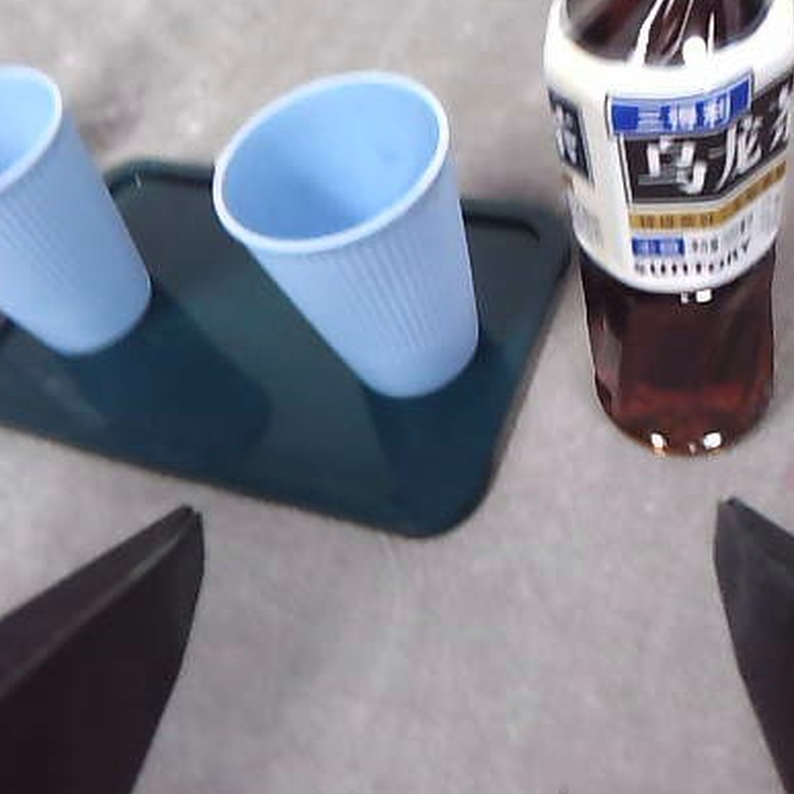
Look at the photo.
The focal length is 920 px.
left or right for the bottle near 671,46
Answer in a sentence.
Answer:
Compared with the jaws, the bottle near 671,46 is off to the right.
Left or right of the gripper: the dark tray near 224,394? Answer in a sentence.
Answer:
Measured against the claw, the dark tray near 224,394 lies left.
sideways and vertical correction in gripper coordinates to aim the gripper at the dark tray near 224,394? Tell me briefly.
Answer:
The gripper should go 4.0 in left and 4.2 in down.
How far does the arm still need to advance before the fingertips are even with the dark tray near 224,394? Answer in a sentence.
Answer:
The axial distance from the jaws to the dark tray near 224,394 is 10.1 in.
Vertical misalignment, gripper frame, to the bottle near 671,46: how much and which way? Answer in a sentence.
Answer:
According to the wrist camera, the bottle near 671,46 sits relative to the claw's center line at 2.1 in up.
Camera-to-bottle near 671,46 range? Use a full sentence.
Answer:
The camera's distance to the bottle near 671,46 comes out to 8.1 in.
